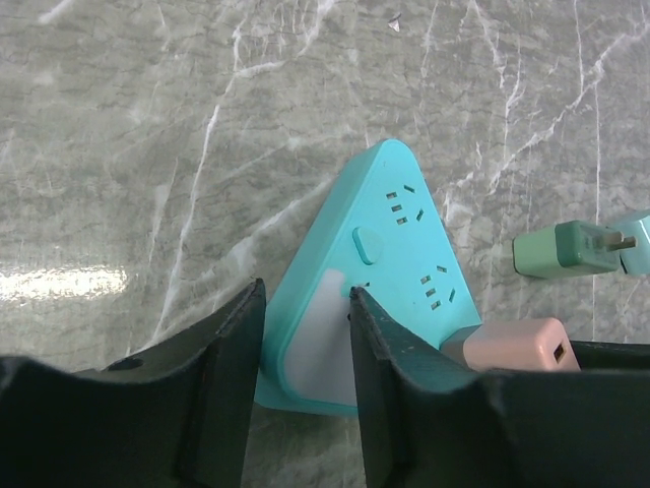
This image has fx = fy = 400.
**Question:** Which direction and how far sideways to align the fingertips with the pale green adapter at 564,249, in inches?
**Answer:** 6 in right.

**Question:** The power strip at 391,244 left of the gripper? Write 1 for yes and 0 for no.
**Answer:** 0

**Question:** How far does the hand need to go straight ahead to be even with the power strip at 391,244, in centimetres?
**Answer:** 3 cm.

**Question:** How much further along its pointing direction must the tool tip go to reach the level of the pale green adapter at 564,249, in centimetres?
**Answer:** 7 cm.

